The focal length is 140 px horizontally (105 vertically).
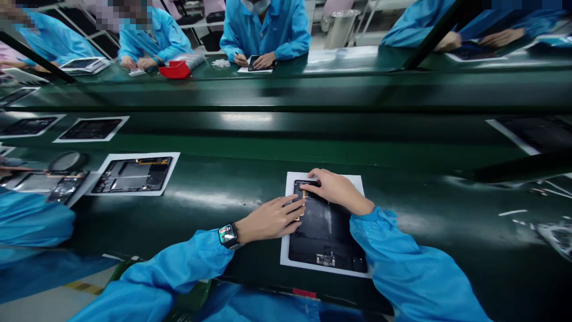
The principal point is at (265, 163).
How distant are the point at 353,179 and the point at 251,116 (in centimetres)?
46.6

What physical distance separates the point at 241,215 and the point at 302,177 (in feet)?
0.697

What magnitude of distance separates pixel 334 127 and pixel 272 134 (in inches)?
9.86

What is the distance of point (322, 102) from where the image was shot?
0.657m

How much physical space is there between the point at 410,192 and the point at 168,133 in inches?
32.25

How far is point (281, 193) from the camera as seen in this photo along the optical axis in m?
0.380

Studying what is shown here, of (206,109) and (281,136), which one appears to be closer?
(281,136)

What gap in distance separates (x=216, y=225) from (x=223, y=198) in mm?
89

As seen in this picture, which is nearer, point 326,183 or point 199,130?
point 326,183

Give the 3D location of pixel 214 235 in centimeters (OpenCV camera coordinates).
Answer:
(-10.6, 19.7, 28.6)

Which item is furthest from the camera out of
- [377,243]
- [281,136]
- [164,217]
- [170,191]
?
[281,136]

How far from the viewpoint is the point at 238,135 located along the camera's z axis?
520mm

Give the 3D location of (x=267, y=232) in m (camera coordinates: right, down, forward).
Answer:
(0.003, 0.185, 0.279)

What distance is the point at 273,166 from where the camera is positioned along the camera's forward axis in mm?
427

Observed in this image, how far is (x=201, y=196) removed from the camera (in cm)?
39.9

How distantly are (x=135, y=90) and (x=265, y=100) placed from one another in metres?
0.798

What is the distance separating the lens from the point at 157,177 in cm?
45.1

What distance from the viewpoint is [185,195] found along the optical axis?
407mm

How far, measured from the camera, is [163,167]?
467mm

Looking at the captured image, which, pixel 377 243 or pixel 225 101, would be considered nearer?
pixel 377 243

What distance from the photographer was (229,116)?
0.571 metres

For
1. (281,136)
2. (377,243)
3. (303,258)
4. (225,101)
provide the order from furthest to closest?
(225,101)
(281,136)
(303,258)
(377,243)

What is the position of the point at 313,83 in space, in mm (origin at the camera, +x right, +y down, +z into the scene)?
(227, -505, 656)
